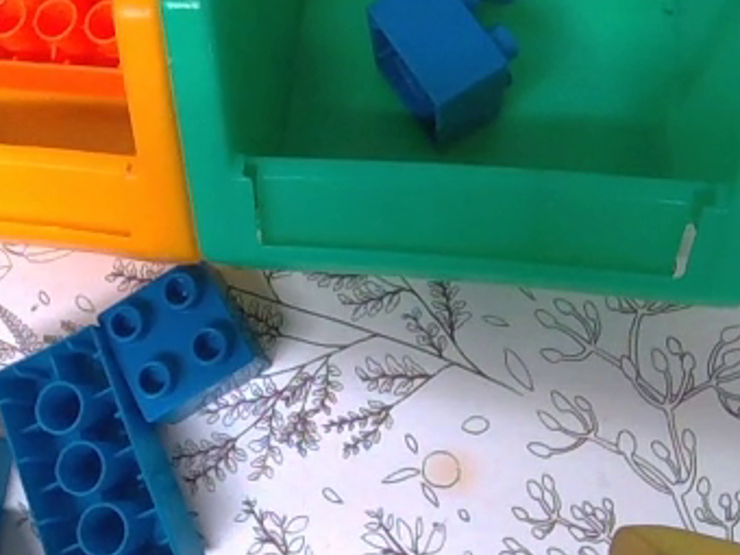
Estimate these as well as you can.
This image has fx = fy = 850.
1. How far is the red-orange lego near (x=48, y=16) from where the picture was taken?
Its depth is about 22.9 cm.
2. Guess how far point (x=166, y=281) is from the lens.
Roughly 20.8 cm from the viewpoint.
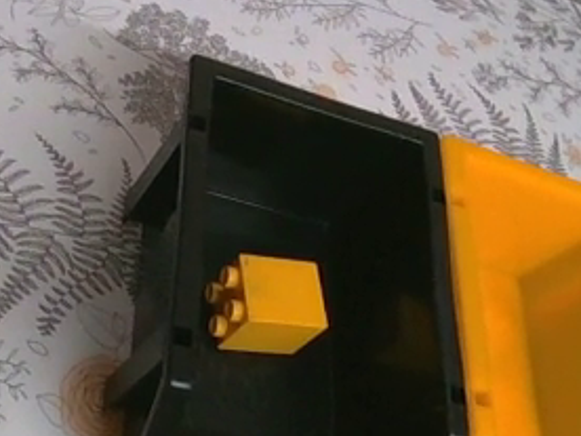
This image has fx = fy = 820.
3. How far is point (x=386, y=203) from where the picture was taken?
Its depth is about 39.1 cm.
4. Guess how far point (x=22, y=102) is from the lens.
Roughly 37.8 cm from the viewpoint.
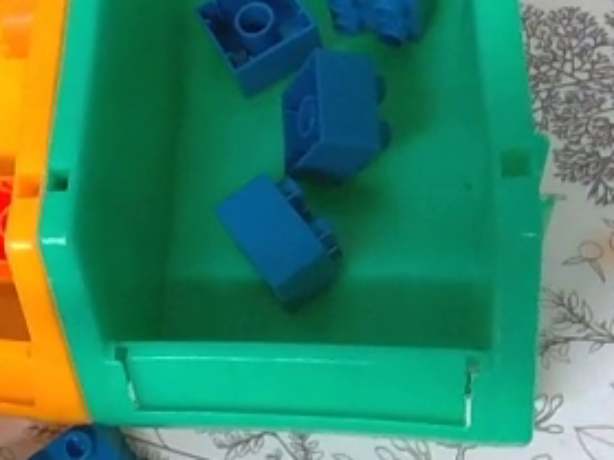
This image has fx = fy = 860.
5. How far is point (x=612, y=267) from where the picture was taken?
Its depth is about 26.8 cm.
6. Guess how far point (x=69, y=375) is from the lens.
Roughly 23.9 cm from the viewpoint.
